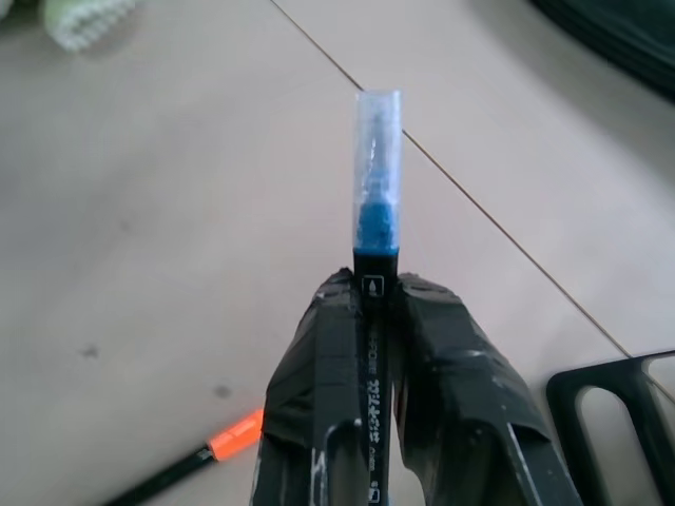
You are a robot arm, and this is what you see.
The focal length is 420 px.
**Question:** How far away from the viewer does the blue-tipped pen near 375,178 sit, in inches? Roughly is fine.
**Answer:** Somewhere near 4 inches.

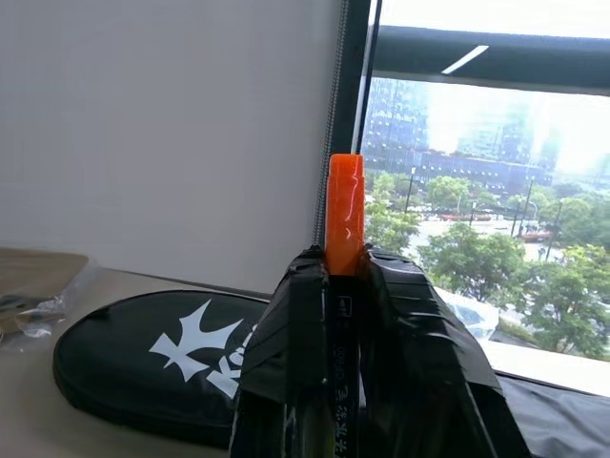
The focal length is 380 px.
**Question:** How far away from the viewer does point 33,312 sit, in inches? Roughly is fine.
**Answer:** Somewhere near 14 inches.

